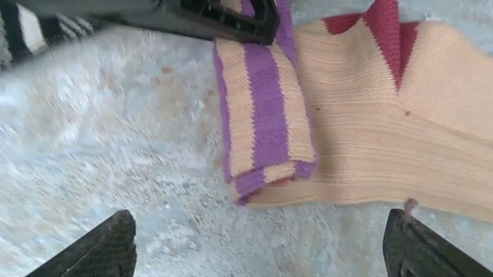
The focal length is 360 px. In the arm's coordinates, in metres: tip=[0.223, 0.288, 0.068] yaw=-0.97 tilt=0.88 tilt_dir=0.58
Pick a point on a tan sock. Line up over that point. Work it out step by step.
Tan sock: pixel (429, 120)
Where the gripper would land: (256, 243)
Offset right in the image ≈ 0.076 m
Offset up in the image ≈ 0.050 m
Image right, in the arm's axes = (cos(yaw), sin(yaw)) = (cos(-0.97), sin(-0.97)) = (0.565, -0.825)
Image up, in the arm's axes = (-sin(yaw), cos(yaw)) = (0.825, 0.565)
Move = offset right × image right + offset up × image up = 0.076 × (0.565, -0.825) + 0.050 × (0.825, 0.565) = (0.084, -0.034) m
Goal = tip + move = (0.223, 0.288) + (0.084, -0.034) = (0.307, 0.254) m
Length of the move = √(0.084² + (-0.034)²) = 0.091 m
Lined up before the move (within 0.02 m)? 0.091 ≥ 0.02, so no
